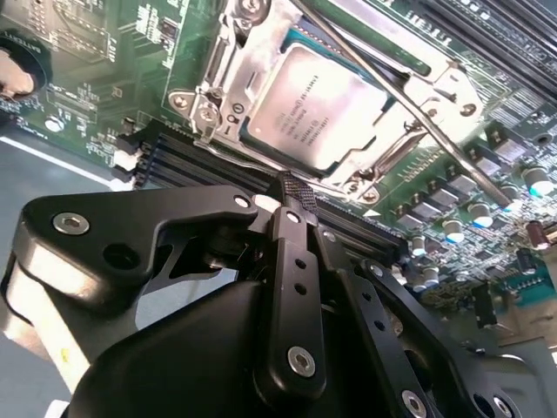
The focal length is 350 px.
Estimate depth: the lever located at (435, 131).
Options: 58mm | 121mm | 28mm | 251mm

121mm

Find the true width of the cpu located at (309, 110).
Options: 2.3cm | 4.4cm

4.4cm

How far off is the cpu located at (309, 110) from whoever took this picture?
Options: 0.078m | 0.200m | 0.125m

0.125m

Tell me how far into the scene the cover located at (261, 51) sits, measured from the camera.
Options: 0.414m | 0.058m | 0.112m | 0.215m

0.112m

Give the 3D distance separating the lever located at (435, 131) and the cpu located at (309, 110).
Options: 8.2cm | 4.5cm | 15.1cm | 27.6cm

4.5cm

